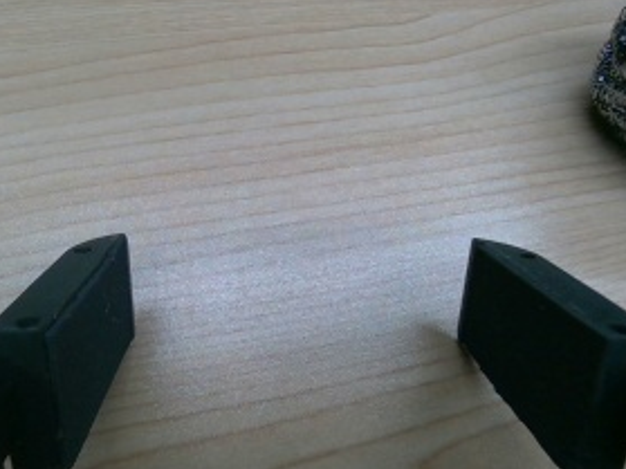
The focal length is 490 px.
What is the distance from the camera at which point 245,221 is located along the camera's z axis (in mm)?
121

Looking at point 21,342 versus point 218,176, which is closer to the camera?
point 21,342

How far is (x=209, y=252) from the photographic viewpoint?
0.12m

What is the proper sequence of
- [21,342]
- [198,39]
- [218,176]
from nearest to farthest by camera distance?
[21,342]
[218,176]
[198,39]

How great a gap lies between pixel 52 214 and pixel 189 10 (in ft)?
0.28

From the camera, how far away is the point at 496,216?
0.13m

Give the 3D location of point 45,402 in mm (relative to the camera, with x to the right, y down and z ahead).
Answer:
(-34, 22, 59)

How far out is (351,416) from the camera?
10.1 cm

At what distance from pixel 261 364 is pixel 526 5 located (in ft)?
0.50

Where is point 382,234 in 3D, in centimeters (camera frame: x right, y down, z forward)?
(1.7, 0.0, 12.4)

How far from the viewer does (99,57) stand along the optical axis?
0.465 feet

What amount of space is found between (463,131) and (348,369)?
78mm

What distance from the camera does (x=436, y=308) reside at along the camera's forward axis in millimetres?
116

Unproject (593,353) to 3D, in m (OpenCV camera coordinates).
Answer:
(0.036, 0.016, 0.068)

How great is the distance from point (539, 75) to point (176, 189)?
117 mm

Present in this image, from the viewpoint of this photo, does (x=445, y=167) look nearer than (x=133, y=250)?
No

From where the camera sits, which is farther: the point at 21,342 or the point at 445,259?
the point at 445,259

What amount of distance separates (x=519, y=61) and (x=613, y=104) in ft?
0.11

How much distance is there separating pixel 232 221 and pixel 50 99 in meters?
0.07

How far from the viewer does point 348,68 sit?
5.96 inches

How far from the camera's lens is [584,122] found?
0.15m

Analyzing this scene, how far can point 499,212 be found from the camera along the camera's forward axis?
132 millimetres

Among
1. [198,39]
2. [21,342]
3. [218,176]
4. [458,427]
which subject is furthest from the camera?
[198,39]
